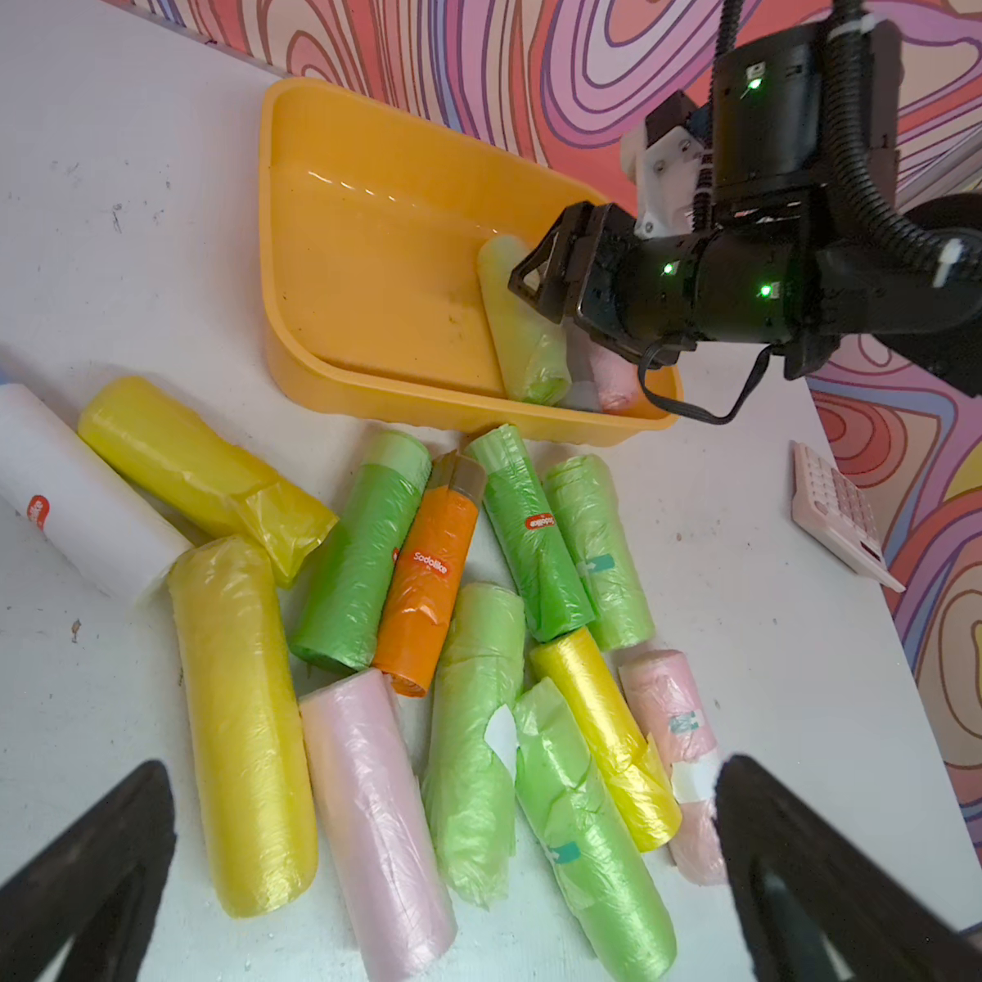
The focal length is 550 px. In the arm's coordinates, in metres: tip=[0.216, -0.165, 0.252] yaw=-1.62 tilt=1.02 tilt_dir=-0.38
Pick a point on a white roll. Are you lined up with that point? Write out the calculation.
White roll: at (50, 484)
Where the gripper would land, going straight down: (232, 786)
Error right in the image ~ -0.104 m
Error up in the image ~ 0.121 m
Image right, in the arm's axes = (cos(yaw), sin(yaw)) = (cos(-1.62), sin(-1.62)) = (-0.049, -0.999)
Image up, in the arm's axes = (-sin(yaw), cos(yaw)) = (0.999, -0.049)
Move = error right * image right + error up * image up = -0.104 * (-0.049, -0.999) + 0.121 * (0.999, -0.049) = (0.126, 0.098) m
Goal = tip + move = (0.216, -0.165) + (0.126, 0.098) = (0.342, -0.067) m
Distance to move = sqrt(0.126**2 + 0.098**2) = 0.160 m
Lined up (within 0.02 m)? 0.160 >= 0.02, so no
